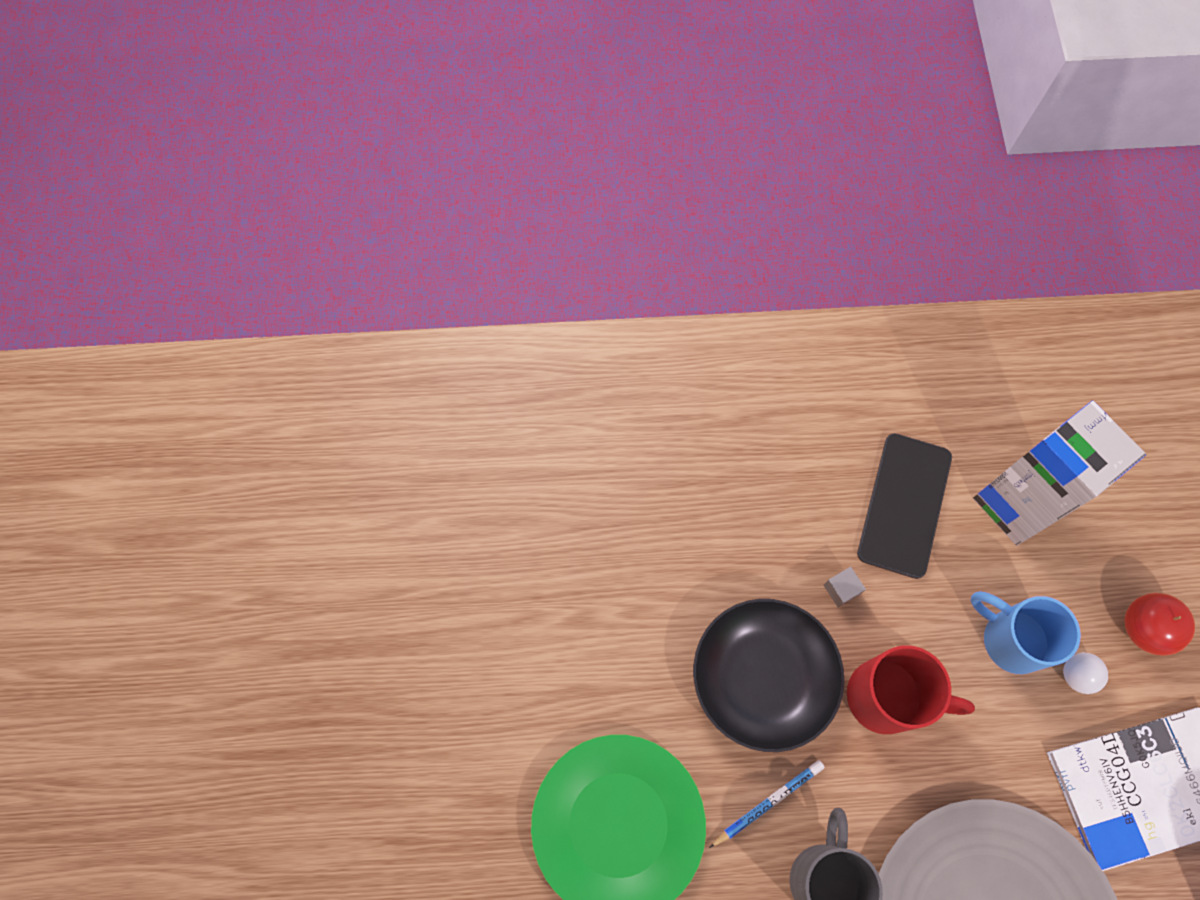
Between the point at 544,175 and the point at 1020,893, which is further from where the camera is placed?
the point at 544,175

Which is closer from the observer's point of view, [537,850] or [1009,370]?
[537,850]

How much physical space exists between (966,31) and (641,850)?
1.99 m

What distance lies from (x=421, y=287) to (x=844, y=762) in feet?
4.42

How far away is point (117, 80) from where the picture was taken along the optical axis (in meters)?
2.22

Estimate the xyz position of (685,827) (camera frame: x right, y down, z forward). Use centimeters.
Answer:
(8.8, 38.6, 102.6)

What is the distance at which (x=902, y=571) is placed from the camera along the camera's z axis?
43.95 inches

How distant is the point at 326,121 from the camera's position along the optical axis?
7.170ft

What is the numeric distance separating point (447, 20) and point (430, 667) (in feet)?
5.58

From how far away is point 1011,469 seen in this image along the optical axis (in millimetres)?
1045

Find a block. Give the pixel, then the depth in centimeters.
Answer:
(844, 587), 108.9 centimeters

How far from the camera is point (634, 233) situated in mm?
2090

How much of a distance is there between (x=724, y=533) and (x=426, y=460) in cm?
35.5

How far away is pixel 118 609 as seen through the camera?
1.11 metres

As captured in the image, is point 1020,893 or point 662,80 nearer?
point 1020,893

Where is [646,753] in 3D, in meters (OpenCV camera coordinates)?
(0.049, 0.317, 1.048)

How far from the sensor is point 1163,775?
1038 mm

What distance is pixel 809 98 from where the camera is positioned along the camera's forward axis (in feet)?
7.22

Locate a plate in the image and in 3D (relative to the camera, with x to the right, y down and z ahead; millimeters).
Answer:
(618, 822), at (19, 385, 1034)
